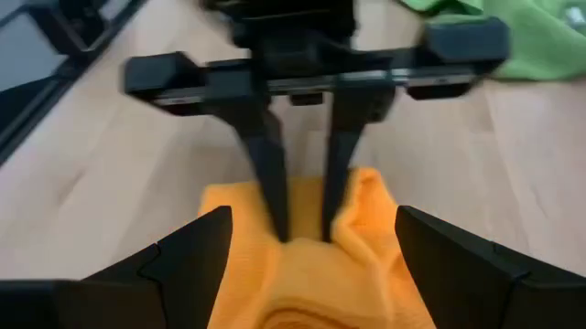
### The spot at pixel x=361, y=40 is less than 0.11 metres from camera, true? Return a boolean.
false

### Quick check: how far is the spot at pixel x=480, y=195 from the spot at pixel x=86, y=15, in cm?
It comes to 33.4 centimetres.

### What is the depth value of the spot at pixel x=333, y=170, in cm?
Its depth is about 15.0 centimetres.

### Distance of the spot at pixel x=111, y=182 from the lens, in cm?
19.0 centimetres from the camera.

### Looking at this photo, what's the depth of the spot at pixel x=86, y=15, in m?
0.250 metres.

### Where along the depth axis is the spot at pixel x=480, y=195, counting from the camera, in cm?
18.5 centimetres or so.

